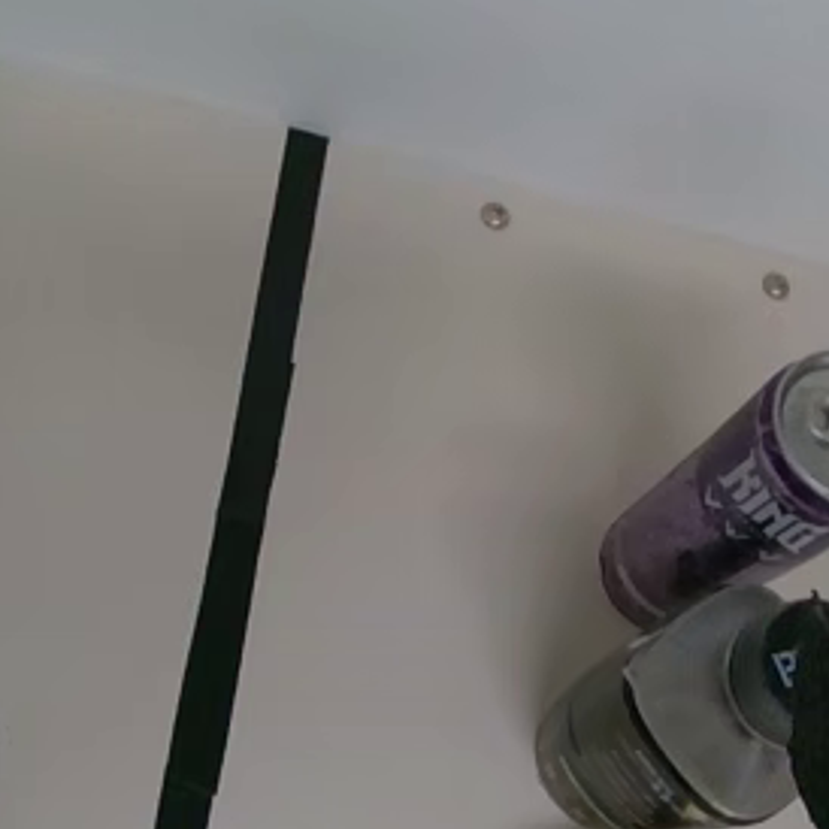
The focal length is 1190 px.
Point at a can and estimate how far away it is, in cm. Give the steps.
Location: (824, 452)
Edges: (721, 425), (797, 562)
Size in the image = √((797 - 721)² + (562 - 425)²) = 157 px
Physical size ≈ 5.1 cm
Depth = focal length · physical size / size in the image = 1190 · 5.1 / 157 = 38.7 cm
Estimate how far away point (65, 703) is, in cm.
43.0
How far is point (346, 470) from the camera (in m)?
0.485
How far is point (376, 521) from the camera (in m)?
0.482
